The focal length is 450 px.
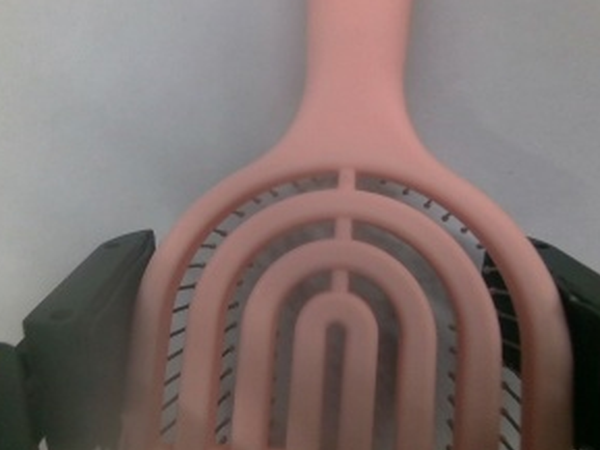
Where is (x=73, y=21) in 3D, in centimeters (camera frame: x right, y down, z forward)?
(-6.0, -5.4, 11.5)

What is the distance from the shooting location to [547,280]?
7.1cm

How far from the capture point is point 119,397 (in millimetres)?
70

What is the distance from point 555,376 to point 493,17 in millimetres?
85

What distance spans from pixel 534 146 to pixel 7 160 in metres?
0.137

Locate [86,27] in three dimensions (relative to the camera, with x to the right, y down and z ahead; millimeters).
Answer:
(-56, -52, 115)

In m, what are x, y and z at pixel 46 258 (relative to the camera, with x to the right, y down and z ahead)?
(-0.069, 0.009, 0.119)

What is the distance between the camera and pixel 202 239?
74 millimetres

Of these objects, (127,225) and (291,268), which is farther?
(127,225)

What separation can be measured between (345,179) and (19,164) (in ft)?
0.313

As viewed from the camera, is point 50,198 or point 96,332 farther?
point 50,198

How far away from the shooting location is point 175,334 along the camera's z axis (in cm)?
7.5

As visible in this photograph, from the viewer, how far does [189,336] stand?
69 mm

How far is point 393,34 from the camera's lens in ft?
0.246

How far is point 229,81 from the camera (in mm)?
114

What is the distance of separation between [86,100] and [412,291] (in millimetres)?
98

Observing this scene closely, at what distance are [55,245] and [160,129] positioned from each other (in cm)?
4.3

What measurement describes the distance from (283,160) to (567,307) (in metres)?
0.049

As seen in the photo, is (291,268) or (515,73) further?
(515,73)

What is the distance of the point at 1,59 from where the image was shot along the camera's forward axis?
0.117m

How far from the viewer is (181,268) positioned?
73 millimetres
